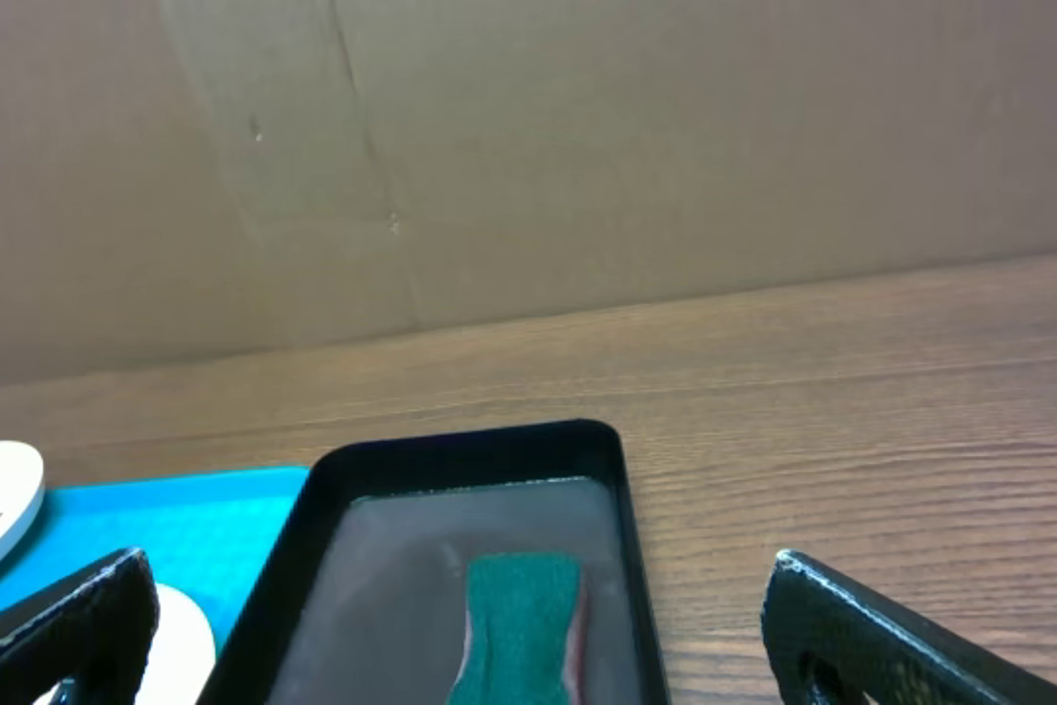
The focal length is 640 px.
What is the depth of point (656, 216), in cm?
56.6
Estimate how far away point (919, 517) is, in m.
0.316
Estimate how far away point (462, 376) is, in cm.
55.0
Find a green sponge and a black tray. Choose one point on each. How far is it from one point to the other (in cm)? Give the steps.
Green sponge: at (525, 586), depth ≈ 28.7 cm
Black tray: at (415, 502), depth ≈ 40.3 cm
Gap in the image plane ≈ 5.8 cm
Depth gap = 40.3 - 28.7 = 11.6 cm
Straight-line distance = sqrt(gap in the image plane^2 + depth gap^2) = sqrt(5.8^2 + 11.6^2) = 13.0 cm
